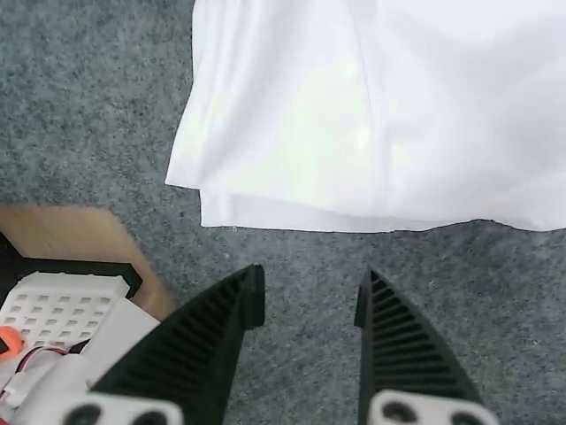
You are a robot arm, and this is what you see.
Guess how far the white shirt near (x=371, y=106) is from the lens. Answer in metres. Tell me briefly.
The white shirt near (x=371, y=106) lies at roughly 0.197 metres from the camera.
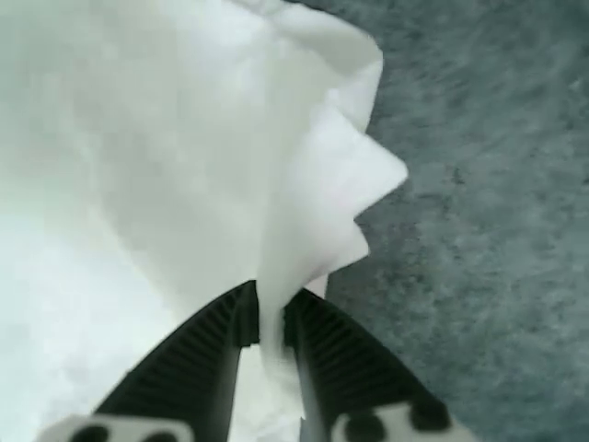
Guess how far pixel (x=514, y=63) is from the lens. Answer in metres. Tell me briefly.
Pixel (x=514, y=63) lies at roughly 0.132 metres from the camera.
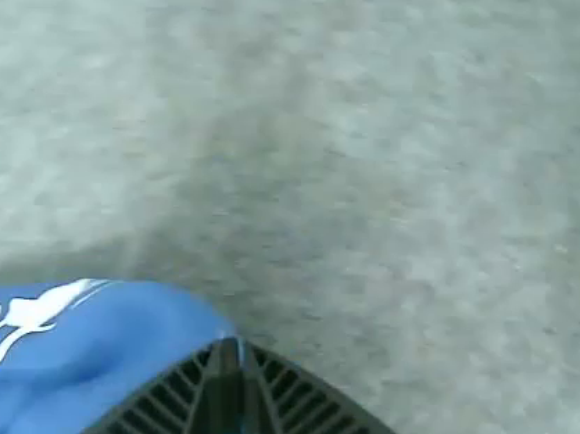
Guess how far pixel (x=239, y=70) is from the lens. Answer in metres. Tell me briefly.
Pixel (x=239, y=70) lies at roughly 0.300 metres from the camera.
